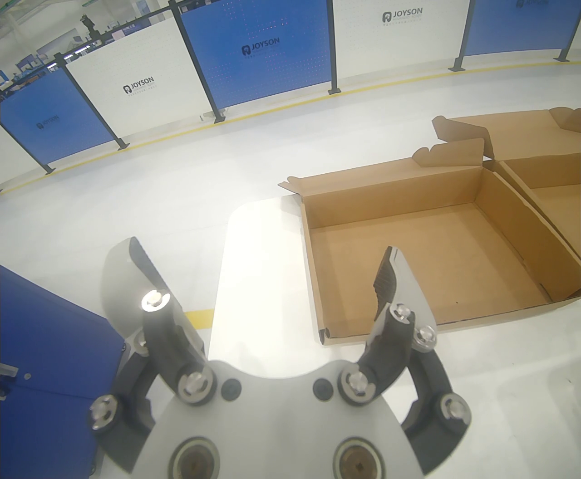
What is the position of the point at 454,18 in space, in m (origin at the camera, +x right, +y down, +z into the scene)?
(1.871, -2.397, 2.053)

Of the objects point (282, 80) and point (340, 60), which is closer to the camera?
point (340, 60)

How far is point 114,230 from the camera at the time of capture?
184.9cm

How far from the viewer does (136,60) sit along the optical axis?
2.432 m

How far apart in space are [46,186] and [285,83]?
12.097 ft

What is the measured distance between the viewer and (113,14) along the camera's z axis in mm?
2180

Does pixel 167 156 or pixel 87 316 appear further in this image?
pixel 167 156

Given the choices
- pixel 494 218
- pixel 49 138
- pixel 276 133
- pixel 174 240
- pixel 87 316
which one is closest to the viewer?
pixel 494 218

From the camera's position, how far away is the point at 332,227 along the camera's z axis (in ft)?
1.339

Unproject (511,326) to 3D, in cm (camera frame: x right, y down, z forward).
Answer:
(29.1, 11.1, 25.2)

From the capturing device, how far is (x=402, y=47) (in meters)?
2.355

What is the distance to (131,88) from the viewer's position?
8.746 ft

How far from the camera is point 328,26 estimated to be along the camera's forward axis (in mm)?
2215

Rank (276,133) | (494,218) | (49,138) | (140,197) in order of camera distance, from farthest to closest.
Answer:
(49,138) → (276,133) → (140,197) → (494,218)

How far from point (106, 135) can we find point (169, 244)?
2826 millimetres

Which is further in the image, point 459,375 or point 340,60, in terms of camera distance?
point 340,60

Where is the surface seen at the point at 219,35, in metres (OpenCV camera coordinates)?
(-0.696, -2.256, 2.276)

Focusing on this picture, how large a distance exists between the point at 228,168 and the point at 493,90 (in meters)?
2.840

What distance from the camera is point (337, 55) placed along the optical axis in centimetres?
242.8

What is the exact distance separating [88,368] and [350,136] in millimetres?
2384

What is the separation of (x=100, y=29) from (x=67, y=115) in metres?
1.279

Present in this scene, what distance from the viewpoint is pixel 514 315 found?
0.217 metres

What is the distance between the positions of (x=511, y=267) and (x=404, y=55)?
3276 millimetres
